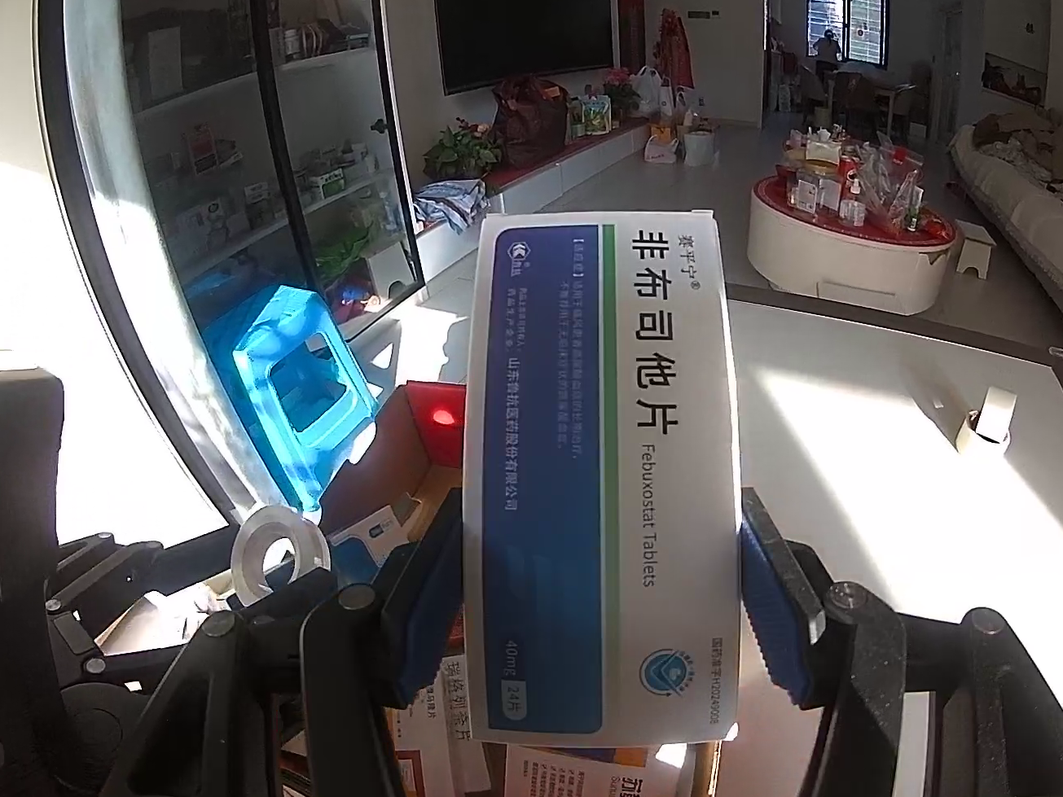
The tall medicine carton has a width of 0.06 metres.
